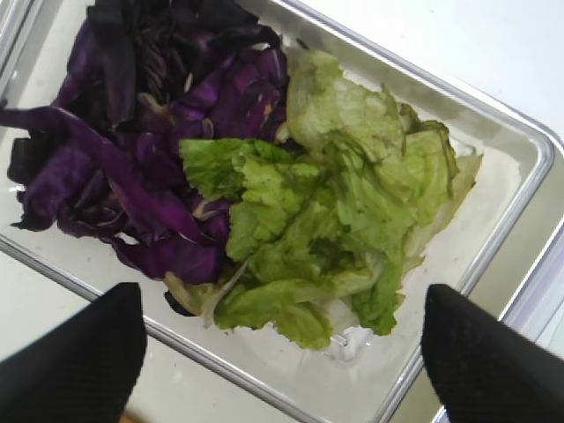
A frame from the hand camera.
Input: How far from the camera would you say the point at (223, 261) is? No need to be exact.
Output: 7 in or so.
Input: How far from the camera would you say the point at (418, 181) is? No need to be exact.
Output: 7 in or so.
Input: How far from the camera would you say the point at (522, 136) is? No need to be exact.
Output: 7 in or so.
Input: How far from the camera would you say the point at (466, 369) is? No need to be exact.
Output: 4 in or so.
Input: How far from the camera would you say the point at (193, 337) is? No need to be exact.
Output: 9 in or so.
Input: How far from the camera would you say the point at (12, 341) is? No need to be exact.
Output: 9 in or so.
